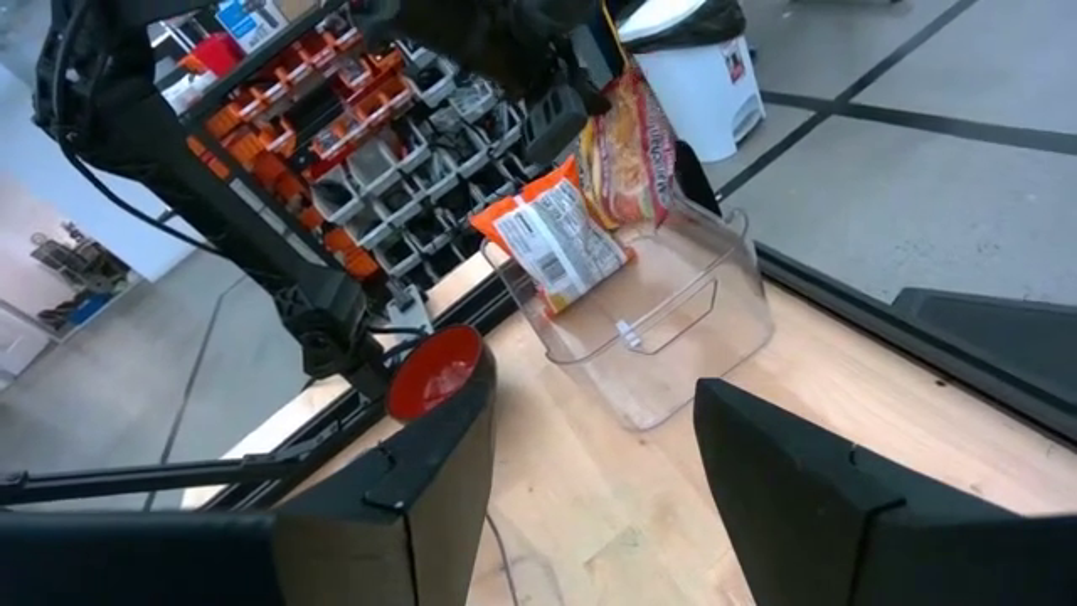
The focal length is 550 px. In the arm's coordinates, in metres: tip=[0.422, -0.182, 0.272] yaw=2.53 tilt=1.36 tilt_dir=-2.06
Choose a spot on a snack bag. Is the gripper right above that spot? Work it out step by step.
Snack bag: pixel (535, 224)
Where the gripper would land: below the picture
Offset right in the picture ≈ -0.092 m
Offset up in the picture ≈ 0.395 m
Picture right, in the arm's axes = (cos(yaw), sin(yaw)) = (cos(2.53), sin(2.53)) = (-0.819, 0.574)
Picture up, in the arm's axes = (-sin(yaw), cos(yaw)) = (-0.574, -0.819)
Move = offset right × picture right + offset up × picture up = -0.092 × (-0.819, 0.574) + 0.395 × (-0.574, -0.819) = (-0.151, -0.376) m
New position = tip + move = (0.422, -0.182) + (-0.151, -0.376) = (0.271, -0.558) m
Distance to move = √((-0.151)² + (-0.376)²) = 0.405 m
Lined up (within 0.02 m)? 0.405 ≥ 0.02, so no
